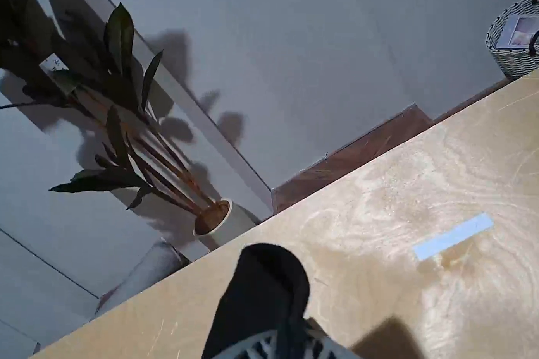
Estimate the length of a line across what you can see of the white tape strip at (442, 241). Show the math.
Real size ≈ 4.5 cm
Endpoints: (415, 255), (491, 218)
Apparent size = √((491 - 415)² + (255 - 218)²) = 85 px
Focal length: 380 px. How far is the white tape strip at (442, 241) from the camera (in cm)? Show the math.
Distance from the camera = focal length · real size / apparent size = 380 · 4.5 / 85 = 20.1 cm
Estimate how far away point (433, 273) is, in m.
0.195
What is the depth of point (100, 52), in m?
1.183
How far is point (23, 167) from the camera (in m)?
1.659
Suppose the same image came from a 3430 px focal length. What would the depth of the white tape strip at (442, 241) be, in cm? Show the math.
Distance from the camera = focal length · real size / apparent size = 3430 · 4.5 / 85 = 181.6 cm
